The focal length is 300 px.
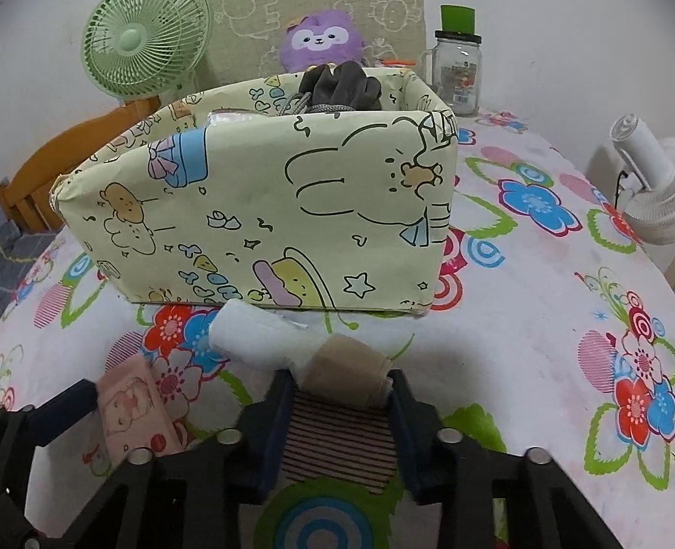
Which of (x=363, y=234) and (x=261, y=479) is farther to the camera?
(x=363, y=234)

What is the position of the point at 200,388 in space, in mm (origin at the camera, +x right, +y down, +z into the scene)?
(-67, 54, 128)

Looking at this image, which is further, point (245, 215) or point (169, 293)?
point (169, 293)

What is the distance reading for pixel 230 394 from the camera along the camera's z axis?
0.13m

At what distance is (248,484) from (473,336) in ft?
0.39

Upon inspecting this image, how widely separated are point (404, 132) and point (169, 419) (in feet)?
0.49

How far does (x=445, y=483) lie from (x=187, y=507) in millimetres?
63

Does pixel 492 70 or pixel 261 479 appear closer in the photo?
pixel 261 479

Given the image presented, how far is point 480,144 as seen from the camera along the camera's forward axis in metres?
0.31

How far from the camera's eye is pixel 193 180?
99 millimetres

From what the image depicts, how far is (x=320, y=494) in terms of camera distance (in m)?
0.09

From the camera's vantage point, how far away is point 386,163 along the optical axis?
0.09 m

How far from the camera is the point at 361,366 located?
0.11m

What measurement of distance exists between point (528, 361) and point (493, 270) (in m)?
0.06

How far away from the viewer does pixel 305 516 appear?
3.38 inches

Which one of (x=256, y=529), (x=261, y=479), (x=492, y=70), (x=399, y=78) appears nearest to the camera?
(x=261, y=479)

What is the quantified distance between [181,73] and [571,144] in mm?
782

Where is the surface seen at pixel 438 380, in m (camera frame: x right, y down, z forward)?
(0.045, 0.046, 0.122)

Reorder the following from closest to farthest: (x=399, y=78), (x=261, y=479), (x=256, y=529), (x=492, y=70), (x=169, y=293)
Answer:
(x=261, y=479), (x=256, y=529), (x=169, y=293), (x=399, y=78), (x=492, y=70)

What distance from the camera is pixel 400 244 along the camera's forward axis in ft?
0.37

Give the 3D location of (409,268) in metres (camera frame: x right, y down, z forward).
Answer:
(0.029, -0.003, 0.122)

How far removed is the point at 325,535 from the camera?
0.08m

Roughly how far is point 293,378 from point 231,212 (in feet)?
0.23
